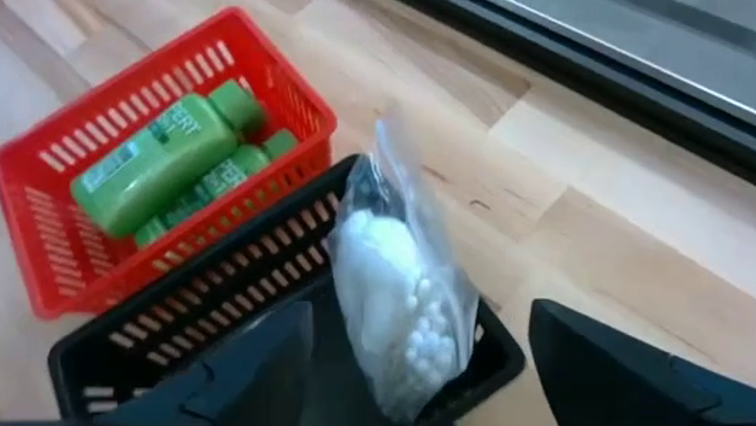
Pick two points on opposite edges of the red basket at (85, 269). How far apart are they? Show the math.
Actual size: about 15.1 cm
Edge pixels: (16, 251), (299, 76)
Size in pixels = sqrt((299 - 16)^2 + (251 - 76)^2) = 333 px
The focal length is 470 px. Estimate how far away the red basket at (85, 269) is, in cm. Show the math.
Distance from the camera = focal length * actual size / size in pixels = 470 * 15.1 / 333 = 21.3 cm
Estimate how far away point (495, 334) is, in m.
0.161
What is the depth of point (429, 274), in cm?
15.7
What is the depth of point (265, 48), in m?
0.235
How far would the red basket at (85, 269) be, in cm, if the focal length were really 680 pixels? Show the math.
Distance from the camera = focal length * actual size / size in pixels = 680 * 15.1 / 333 = 30.8 cm
